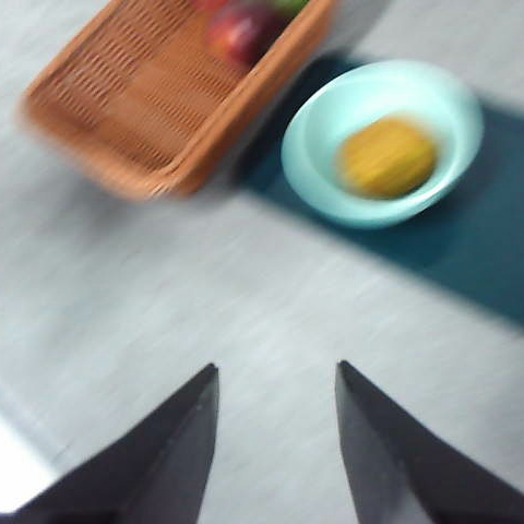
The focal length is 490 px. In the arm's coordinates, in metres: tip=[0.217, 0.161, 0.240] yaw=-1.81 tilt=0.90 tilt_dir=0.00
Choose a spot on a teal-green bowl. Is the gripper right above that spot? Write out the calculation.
Teal-green bowl: at (310, 164)
Spot straight below the gripper: (369, 467)
Gap right in the image ≈ -0.021 m
Gap up in the image ≈ 0.203 m
Image right, in the arm's axes = (cos(yaw), sin(yaw)) = (cos(-1.81), sin(-1.81)) = (-0.237, -0.972)
Image up, in the arm's axes = (-sin(yaw), cos(yaw)) = (0.972, -0.237)
Move = gap right · image right + gap up · image up = -0.021 · (-0.237, -0.972) + 0.203 · (0.972, -0.237) = (0.202, -0.028) m
Goal = tip + move = (0.217, 0.161) + (0.202, -0.028) = (0.419, 0.133) m
Length of the move = √(0.202² + (-0.028)²) = 0.204 m
Lined up (within 0.02 m)? 0.204 ≥ 0.02, so no
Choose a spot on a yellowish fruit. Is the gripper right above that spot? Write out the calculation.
Yellowish fruit: at (386, 156)
Spot straight below the gripper: (369, 467)
Gap right in the image ≈ 0.034 m
Gap up in the image ≈ 0.198 m
Image right, in the arm's axes = (cos(yaw), sin(yaw)) = (cos(-1.81), sin(-1.81)) = (-0.237, -0.972)
Image up, in the arm's axes = (-sin(yaw), cos(yaw)) = (0.972, -0.237)
Move = gap right · image right + gap up · image up = 0.034 · (-0.237, -0.972) + 0.198 · (0.972, -0.237) = (0.184, -0.080) m
Goal = tip + move = (0.217, 0.161) + (0.184, -0.080) = (0.401, 0.081) m
Length of the move = √(0.184² + (-0.080)²) = 0.201 m
Lined up (within 0.02 m)? 0.201 ≥ 0.02, so no
